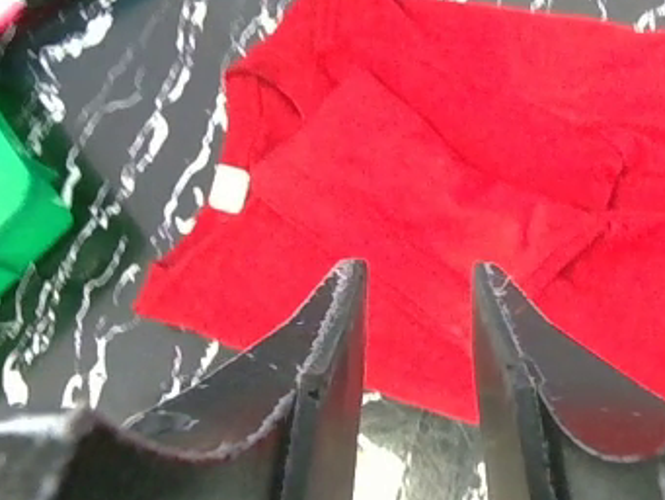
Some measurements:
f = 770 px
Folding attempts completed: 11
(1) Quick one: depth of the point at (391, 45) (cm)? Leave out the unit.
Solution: 48.5
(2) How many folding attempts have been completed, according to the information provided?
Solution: A total of 11 folding attempts have been completed.
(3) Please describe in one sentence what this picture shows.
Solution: A dark two-fingered gripper is positioned over a loosely folded red cloth with a small white tag, on a black surface with white veining, with part of a green object at the left edge.
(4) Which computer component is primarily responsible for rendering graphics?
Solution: The graphics processing unit (GPU)
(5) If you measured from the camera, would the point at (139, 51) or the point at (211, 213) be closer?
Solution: point at (211, 213)
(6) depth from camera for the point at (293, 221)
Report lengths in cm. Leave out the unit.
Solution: 46.9
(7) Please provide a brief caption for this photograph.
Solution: Gripper above a folded cloth
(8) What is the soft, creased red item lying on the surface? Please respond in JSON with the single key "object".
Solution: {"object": "cloth"}
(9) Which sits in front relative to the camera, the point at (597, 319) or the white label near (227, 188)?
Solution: point at (597, 319)
